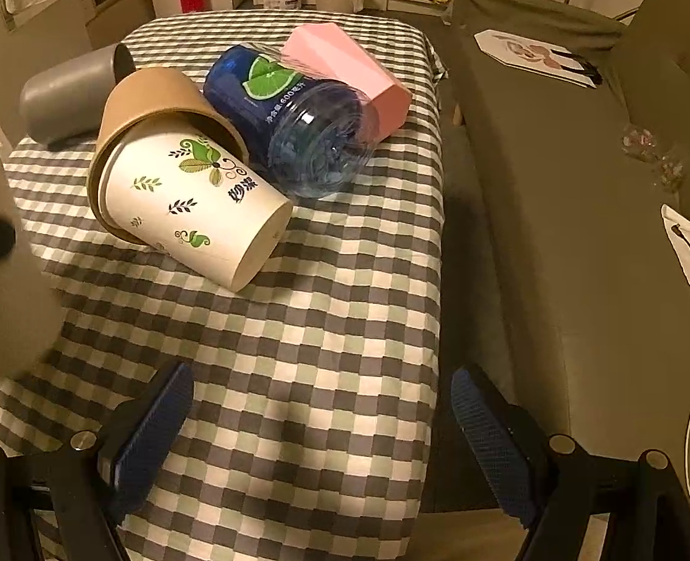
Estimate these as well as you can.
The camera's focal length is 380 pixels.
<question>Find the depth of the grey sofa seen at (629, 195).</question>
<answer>56.0 cm</answer>
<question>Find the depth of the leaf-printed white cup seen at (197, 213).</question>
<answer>14.9 cm</answer>
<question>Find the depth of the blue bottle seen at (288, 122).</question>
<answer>17.9 cm</answer>
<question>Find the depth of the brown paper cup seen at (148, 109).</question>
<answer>14.0 cm</answer>
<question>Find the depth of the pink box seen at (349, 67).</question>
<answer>21.9 cm</answer>
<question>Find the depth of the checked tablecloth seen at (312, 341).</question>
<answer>18.0 cm</answer>
